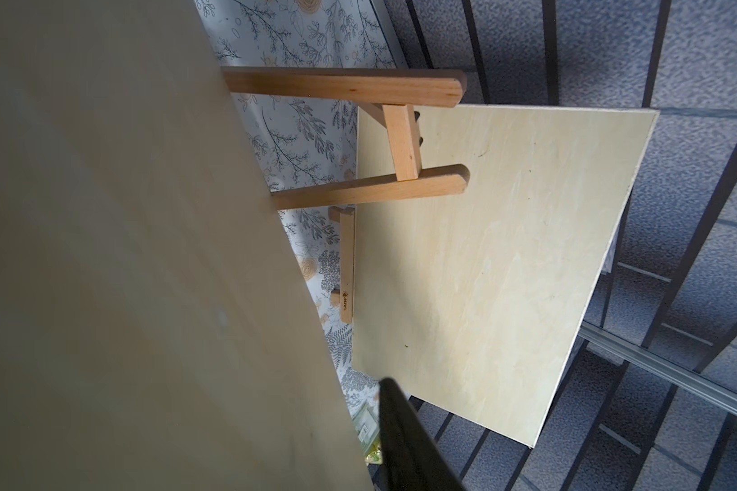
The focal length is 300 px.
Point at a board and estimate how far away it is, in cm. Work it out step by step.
Pixel: (478, 267)
Endpoints: (419, 397), (527, 107)
Size in pixels = sqrt((527 - 419)^2 + (397 - 107)^2) = 309 px
Real size ≈ 43.4 cm
Depth = focal length * real size / size in pixels = 300 * 43.4 / 309 = 42.1 cm
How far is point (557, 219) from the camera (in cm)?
33.5
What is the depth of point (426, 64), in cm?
49.4
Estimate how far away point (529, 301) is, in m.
0.378
